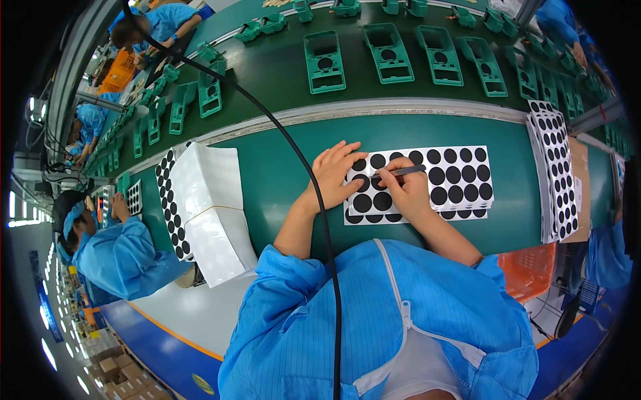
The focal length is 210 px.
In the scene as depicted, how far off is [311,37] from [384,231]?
50.2cm

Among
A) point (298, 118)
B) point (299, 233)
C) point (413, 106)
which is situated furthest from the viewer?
point (298, 118)

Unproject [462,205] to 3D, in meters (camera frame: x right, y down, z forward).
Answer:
(0.270, -0.005, 0.339)

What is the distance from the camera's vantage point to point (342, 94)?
0.435 metres

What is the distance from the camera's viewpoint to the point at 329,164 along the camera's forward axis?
0.370m

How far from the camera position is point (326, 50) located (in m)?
0.417

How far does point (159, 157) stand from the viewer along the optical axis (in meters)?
0.526

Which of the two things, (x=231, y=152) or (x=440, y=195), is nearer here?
(x=440, y=195)

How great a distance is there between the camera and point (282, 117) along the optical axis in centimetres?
42.4

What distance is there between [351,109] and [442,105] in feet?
0.666

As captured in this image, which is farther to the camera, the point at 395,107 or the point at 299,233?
the point at 395,107

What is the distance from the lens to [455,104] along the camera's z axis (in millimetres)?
343

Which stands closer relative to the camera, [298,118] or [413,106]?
[413,106]

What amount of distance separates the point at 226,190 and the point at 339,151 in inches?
9.90

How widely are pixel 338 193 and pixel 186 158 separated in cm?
34.6

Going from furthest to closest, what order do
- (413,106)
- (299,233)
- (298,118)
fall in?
(298,118), (413,106), (299,233)

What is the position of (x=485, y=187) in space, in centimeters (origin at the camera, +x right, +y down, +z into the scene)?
(32.5, -4.1, 32.3)

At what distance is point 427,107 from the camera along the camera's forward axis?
14.12 inches

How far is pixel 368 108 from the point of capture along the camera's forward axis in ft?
1.271

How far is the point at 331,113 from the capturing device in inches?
15.78

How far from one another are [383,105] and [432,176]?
17.7cm

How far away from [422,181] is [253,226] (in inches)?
13.94

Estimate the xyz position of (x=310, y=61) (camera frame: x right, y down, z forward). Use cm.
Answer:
(-3.4, -33.8, 38.8)
